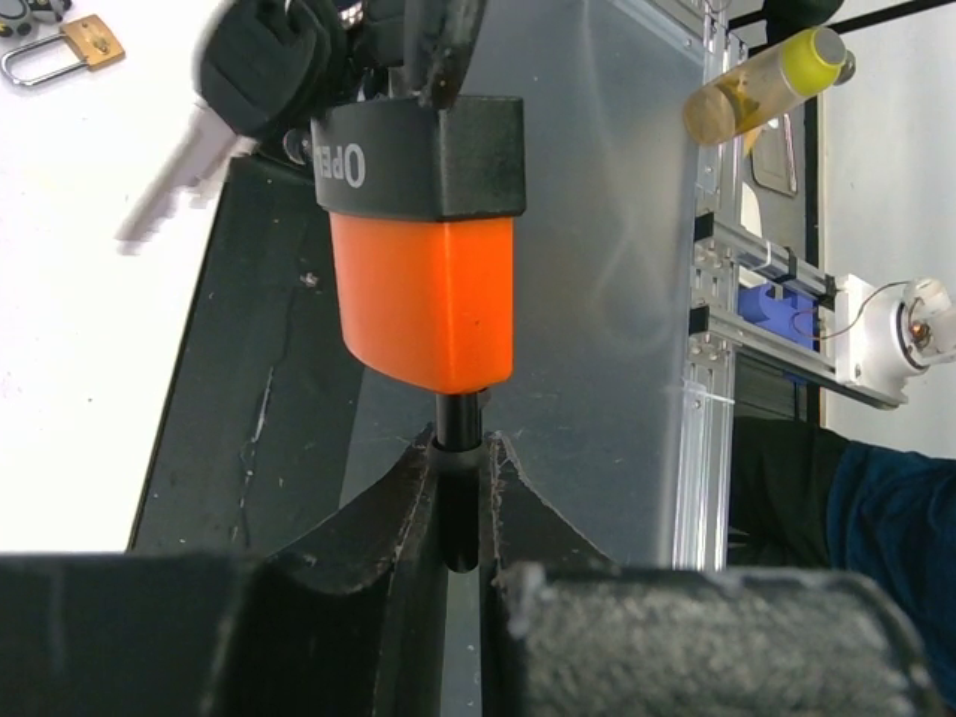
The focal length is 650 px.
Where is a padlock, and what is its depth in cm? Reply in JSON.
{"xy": [85, 33], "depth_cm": 43.3}
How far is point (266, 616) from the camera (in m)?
0.04
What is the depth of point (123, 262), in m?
0.43
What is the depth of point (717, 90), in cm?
78.9
